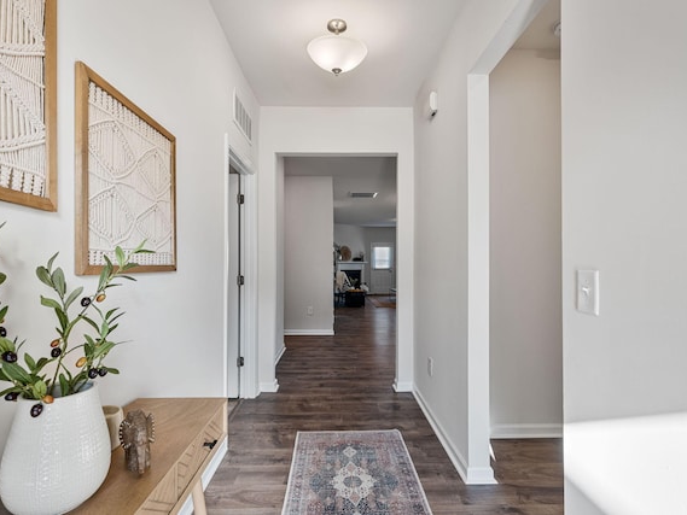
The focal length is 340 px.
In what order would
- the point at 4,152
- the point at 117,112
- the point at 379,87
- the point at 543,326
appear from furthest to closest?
the point at 379,87, the point at 543,326, the point at 117,112, the point at 4,152

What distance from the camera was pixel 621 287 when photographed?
0.85 metres

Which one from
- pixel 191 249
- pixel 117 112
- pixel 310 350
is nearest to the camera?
pixel 117 112

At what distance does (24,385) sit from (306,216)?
5222mm

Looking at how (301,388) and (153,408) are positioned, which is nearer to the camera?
(153,408)

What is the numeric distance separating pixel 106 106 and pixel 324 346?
424 centimetres

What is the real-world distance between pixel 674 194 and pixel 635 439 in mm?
568

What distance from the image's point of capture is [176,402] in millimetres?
1224

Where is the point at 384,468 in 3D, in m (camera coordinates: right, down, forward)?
(0.24, 1.25, 1.99)

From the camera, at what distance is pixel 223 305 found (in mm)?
2198

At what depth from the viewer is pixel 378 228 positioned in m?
12.7

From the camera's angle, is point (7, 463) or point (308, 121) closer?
point (7, 463)

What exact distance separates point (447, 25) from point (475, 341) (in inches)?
79.0

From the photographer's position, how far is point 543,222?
2.34 meters

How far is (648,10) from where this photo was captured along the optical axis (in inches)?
30.4

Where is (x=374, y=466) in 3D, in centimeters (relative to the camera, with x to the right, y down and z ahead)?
(19, 125, 201)

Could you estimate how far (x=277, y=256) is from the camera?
3.49 m

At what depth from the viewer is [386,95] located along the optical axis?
308 cm

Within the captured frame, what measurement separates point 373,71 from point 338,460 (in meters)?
2.82

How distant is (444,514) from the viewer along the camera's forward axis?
5.41 feet

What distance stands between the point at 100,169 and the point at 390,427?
2401 mm

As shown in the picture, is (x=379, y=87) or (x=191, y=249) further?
(x=379, y=87)

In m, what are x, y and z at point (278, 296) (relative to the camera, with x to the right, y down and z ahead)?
(-0.76, 0.45, 3.87)
